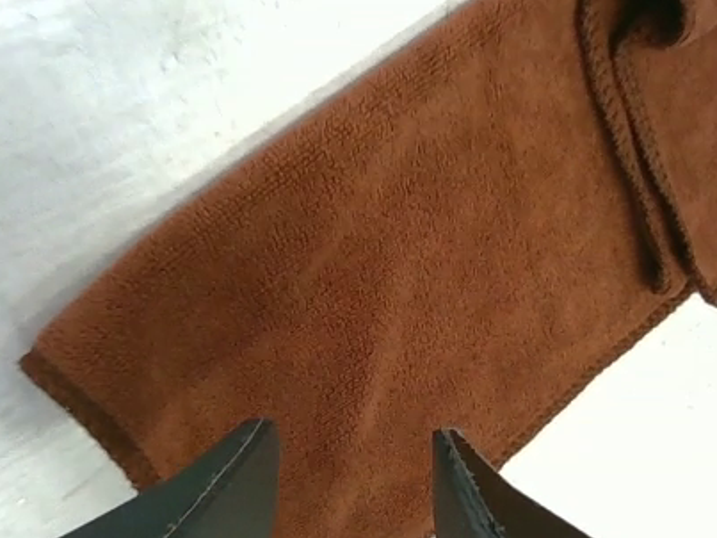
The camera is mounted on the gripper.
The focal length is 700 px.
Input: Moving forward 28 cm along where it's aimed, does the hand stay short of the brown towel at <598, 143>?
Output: no
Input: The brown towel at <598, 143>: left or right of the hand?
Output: right
